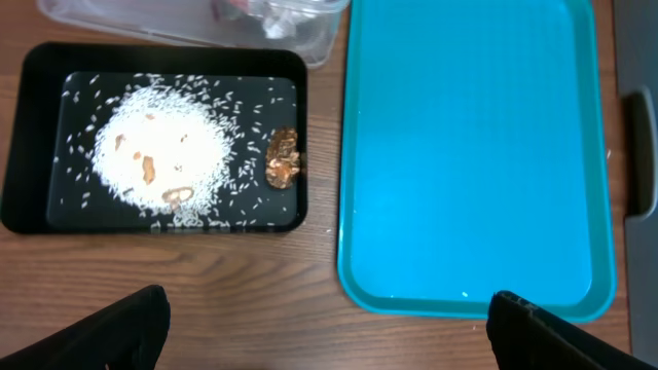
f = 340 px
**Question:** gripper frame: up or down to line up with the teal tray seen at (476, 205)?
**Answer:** Down.

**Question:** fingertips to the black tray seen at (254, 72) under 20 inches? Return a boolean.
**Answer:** True

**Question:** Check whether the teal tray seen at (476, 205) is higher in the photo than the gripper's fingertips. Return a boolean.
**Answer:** True.

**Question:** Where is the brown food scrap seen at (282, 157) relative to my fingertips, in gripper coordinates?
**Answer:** 1.9 inches to the left, then 2.0 inches down, then 9.6 inches forward.

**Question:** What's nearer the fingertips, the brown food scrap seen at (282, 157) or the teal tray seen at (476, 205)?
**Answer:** The brown food scrap.

